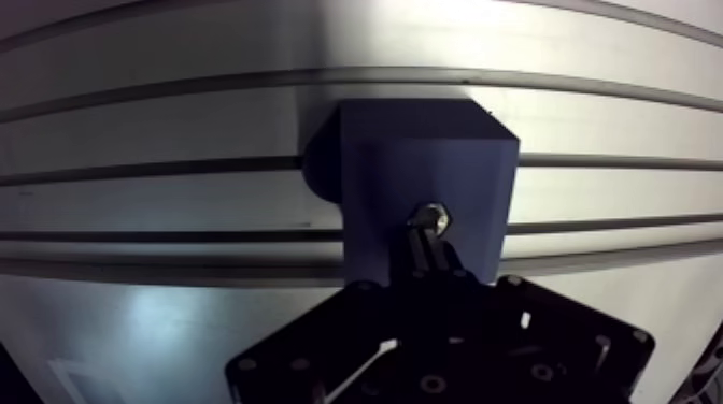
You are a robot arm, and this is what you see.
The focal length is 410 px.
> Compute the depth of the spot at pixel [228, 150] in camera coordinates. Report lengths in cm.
23.2 centimetres
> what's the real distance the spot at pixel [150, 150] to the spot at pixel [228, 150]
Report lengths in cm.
5.1 centimetres
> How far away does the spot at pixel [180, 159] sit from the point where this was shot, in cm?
23.4 centimetres
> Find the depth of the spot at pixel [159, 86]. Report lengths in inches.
8.6 inches
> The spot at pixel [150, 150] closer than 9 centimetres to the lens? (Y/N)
N
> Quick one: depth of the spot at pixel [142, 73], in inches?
8.2 inches
